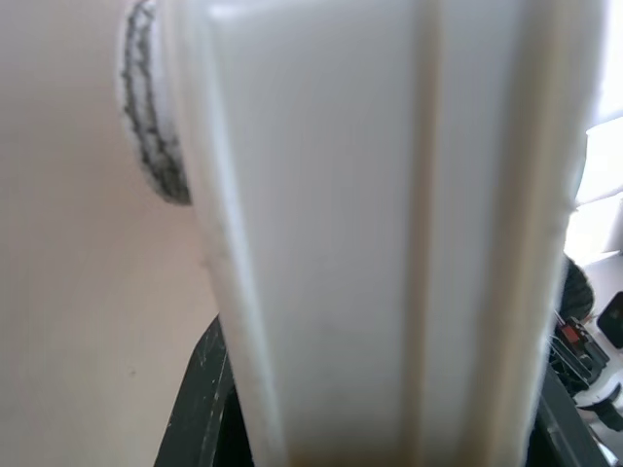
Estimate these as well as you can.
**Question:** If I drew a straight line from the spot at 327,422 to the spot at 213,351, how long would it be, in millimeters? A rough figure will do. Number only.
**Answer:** 24

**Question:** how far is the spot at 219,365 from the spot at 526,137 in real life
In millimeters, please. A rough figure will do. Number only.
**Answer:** 59

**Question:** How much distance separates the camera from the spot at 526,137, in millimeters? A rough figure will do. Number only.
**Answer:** 50

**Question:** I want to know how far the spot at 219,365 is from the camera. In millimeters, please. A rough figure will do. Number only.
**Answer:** 66

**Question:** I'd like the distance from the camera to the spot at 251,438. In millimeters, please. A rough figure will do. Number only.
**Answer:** 61

